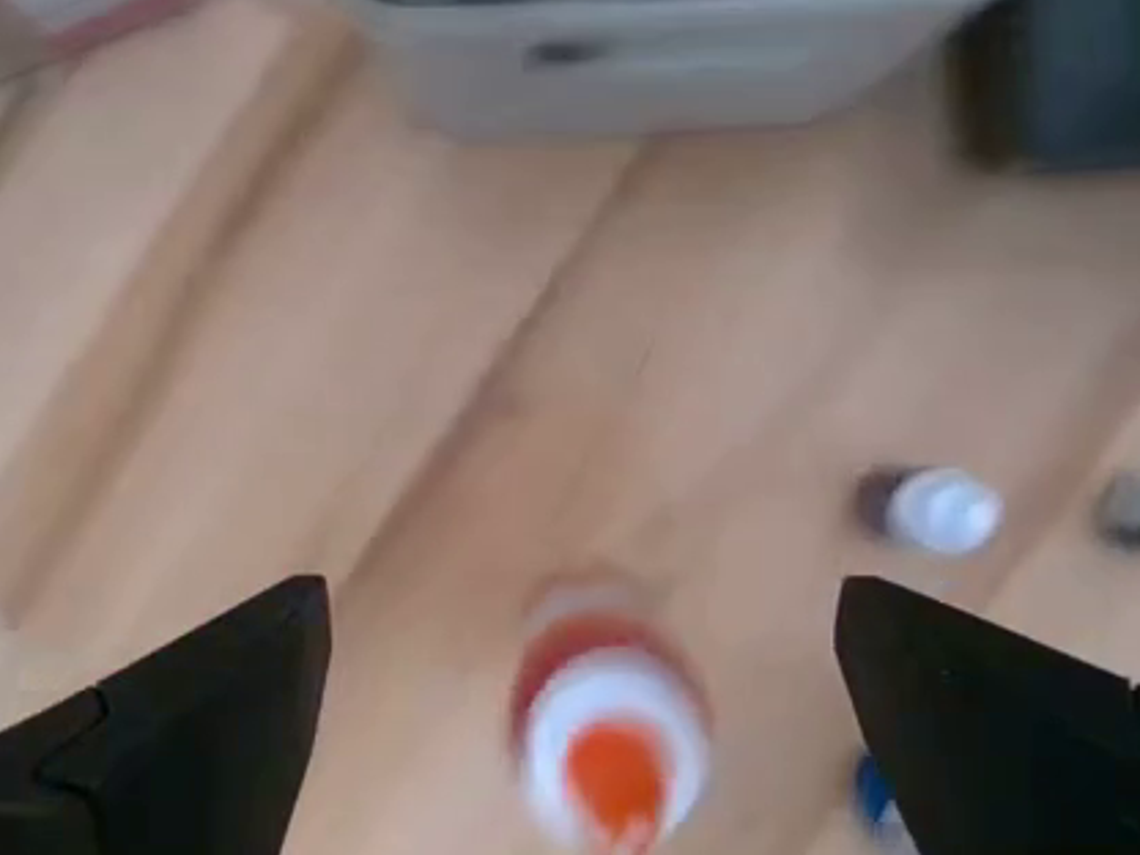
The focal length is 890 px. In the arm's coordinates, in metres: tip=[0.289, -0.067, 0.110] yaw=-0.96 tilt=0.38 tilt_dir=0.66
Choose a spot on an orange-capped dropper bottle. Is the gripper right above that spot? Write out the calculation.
Orange-capped dropper bottle: at (606, 719)
Where the gripper would land: (558, 558)
Offset right in the picture ≈ 0.004 m
Offset up in the picture ≈ -0.019 m
Picture right, in the arm's axes = (cos(yaw), sin(yaw)) = (cos(-0.96), sin(-0.96)) = (0.574, -0.819)
Picture up, in the arm's axes = (-sin(yaw), cos(yaw)) = (0.819, 0.574)
Move = offset right · picture right + offset up · picture up = 0.004 · (0.574, -0.819) + (-0.019) · (0.819, 0.574) = (-0.013, -0.014) m
New position = tip + move = (0.289, -0.067) + (-0.013, -0.014) = (0.276, -0.081) m
Length of the move = √((-0.013)² + (-0.014)²) = 0.019 m
Lined up (within 0.02 m)? 0.019 < 0.02, so yes
